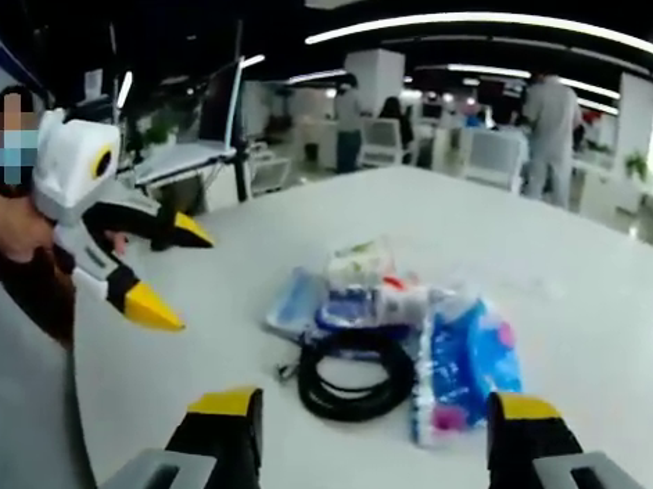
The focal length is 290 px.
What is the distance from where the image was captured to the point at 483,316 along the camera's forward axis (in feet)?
0.811

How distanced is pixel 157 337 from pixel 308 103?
17.730 feet

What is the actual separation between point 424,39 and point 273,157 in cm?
411.7

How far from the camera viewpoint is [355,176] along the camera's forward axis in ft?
3.234

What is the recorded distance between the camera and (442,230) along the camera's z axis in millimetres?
566

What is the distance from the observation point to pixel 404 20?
3.389 metres

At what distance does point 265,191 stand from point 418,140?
76.35 inches

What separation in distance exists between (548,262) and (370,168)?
261.6 centimetres

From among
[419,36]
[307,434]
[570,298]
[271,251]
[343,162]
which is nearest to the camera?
[307,434]

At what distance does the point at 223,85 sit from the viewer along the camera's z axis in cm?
67.9

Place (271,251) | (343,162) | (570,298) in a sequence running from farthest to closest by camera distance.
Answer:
(343,162) > (271,251) > (570,298)

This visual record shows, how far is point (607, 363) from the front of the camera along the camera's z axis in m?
0.208

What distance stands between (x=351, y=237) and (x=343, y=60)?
5.742 metres

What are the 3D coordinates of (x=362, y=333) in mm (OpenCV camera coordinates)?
(37, 93, 297)

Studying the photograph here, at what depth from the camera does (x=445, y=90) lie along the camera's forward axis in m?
3.027

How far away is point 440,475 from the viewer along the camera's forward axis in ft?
0.524

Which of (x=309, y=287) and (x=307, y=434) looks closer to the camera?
(x=307, y=434)

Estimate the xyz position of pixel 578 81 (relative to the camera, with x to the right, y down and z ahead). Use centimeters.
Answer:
(425.0, -308.0, 310.4)

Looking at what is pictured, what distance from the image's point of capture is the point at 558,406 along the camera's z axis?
0.186 m

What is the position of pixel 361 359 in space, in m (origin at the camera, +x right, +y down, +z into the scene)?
(0.033, 0.118, 0.282)

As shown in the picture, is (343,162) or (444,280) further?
(343,162)

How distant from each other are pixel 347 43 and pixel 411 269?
5.883 metres
